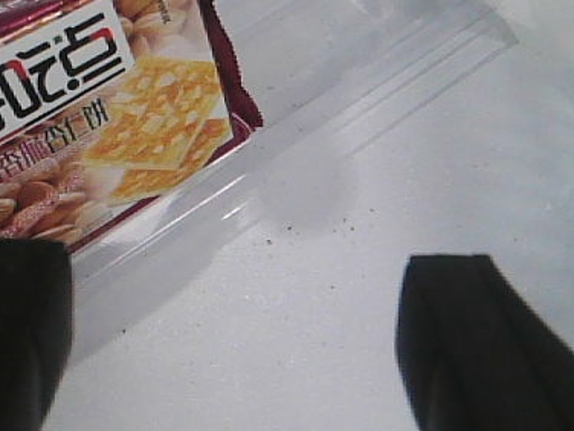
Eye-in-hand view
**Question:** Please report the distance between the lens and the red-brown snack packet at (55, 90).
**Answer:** 0.275 m

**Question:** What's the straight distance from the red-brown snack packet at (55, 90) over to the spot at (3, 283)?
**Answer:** 0.189 m

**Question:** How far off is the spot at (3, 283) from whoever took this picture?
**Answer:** 0.102 m

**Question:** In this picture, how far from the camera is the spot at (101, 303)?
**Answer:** 0.346 m

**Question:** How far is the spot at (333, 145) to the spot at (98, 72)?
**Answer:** 0.145 m

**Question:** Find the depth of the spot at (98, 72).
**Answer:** 0.283 m

